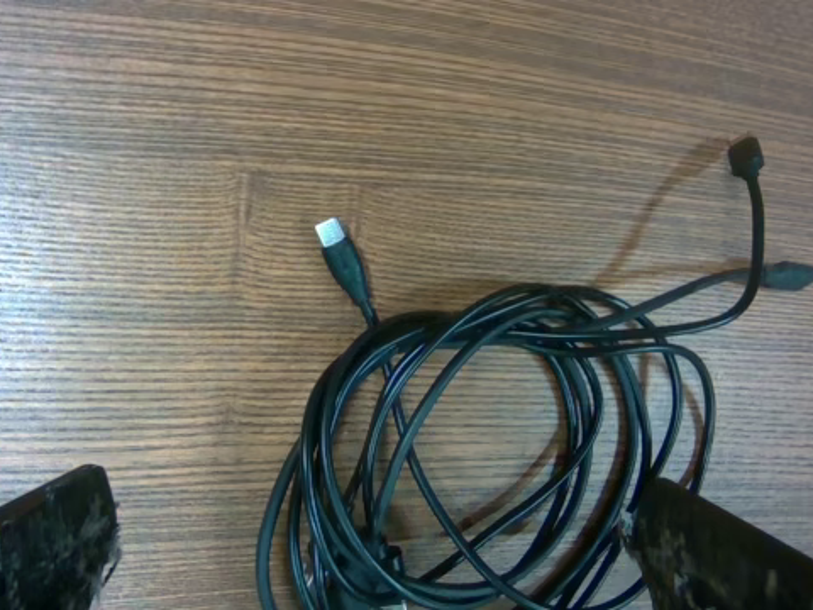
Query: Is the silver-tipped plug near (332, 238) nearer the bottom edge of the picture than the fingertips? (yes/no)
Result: No
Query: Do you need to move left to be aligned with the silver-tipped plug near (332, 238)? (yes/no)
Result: Yes
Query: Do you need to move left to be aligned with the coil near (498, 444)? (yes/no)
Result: No
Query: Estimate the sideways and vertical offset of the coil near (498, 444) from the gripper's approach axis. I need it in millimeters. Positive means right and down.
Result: [43, 58]
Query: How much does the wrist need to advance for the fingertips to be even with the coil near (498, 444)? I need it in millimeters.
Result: 84
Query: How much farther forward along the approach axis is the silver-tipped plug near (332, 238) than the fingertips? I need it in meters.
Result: 0.096
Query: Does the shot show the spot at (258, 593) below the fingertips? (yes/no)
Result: Yes
